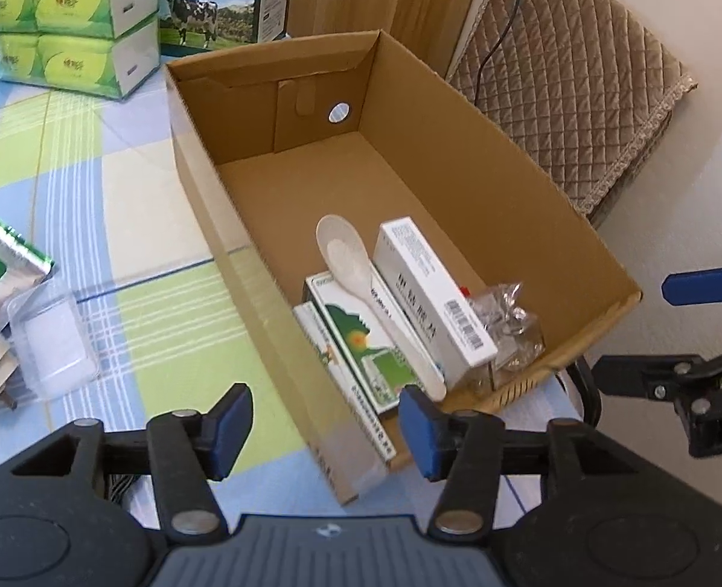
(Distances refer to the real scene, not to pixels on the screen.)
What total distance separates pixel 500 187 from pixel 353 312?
15.4cm

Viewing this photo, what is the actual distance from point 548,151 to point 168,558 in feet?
2.676

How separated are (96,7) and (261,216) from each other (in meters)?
0.302

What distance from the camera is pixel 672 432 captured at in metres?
0.703

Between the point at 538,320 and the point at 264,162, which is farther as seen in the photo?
the point at 264,162

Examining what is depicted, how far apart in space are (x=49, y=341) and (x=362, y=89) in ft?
1.252

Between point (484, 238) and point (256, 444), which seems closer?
point (256, 444)

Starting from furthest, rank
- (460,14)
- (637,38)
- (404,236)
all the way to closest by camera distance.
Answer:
1. (460,14)
2. (637,38)
3. (404,236)

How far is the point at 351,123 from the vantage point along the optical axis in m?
0.472

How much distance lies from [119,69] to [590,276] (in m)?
0.516

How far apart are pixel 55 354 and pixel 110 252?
4.08 inches

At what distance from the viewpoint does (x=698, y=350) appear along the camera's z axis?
640mm

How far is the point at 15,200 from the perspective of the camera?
34.8 centimetres

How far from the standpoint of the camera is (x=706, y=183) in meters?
0.550

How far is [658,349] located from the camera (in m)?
0.723

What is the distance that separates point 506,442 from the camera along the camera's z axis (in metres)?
0.094

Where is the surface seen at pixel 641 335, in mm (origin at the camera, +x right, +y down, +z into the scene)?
(549, 83, 755)

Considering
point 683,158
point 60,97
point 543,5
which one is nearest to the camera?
point 60,97

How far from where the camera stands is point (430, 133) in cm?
38.9

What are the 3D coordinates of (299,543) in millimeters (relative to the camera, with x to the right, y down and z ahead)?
(-8, 36, 57)

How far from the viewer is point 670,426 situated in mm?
705

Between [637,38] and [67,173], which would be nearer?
[67,173]

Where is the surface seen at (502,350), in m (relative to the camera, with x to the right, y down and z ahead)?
(0.110, 0.044, 0.337)
